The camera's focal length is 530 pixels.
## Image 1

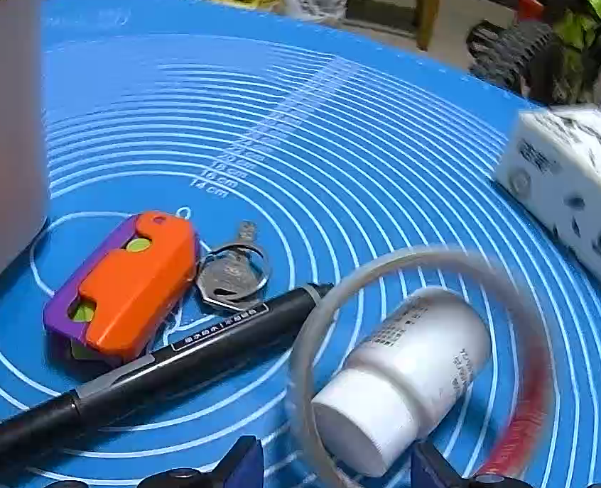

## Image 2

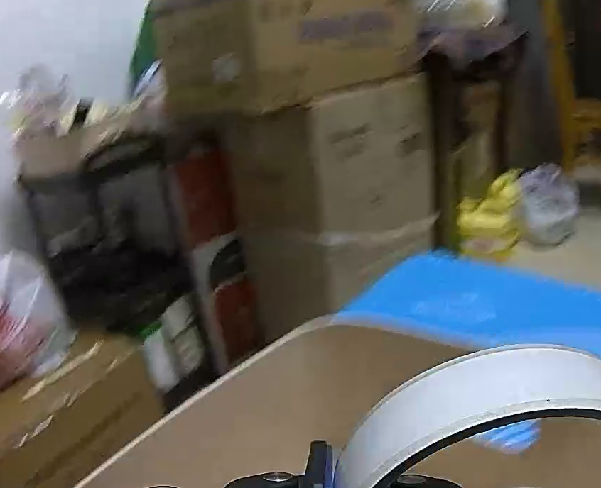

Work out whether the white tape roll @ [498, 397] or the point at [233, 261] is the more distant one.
The point at [233, 261].
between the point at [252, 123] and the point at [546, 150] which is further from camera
The point at [546, 150].
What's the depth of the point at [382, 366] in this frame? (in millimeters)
About 304 mm.
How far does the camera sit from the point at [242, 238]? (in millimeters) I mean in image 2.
About 1139 mm.
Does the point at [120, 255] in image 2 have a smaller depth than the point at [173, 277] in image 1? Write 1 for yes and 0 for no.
0
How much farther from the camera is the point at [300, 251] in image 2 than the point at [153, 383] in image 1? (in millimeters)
868 mm.
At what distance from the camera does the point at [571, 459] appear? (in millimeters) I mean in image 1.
About 172 mm.
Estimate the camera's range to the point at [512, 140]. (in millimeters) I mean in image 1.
About 286 mm.
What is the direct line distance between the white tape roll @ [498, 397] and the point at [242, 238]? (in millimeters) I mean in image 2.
About 1065 mm.
